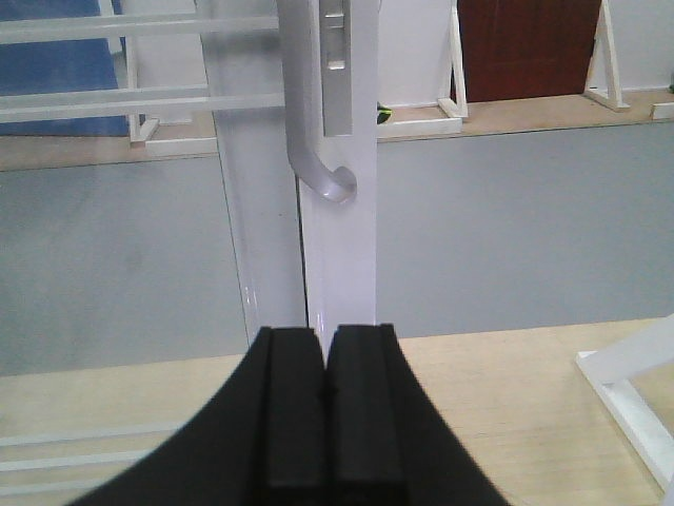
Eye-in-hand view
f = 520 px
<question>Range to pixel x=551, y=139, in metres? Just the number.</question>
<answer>2.680</answer>
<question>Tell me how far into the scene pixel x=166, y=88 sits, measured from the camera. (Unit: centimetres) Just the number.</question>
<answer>46.6</answer>
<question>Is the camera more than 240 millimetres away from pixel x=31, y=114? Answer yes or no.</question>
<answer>Yes.</answer>
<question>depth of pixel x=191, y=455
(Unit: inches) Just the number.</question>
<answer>2.8</answer>
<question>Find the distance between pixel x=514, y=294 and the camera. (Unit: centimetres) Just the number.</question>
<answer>158.7</answer>
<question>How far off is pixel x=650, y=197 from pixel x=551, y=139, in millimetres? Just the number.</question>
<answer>684</answer>
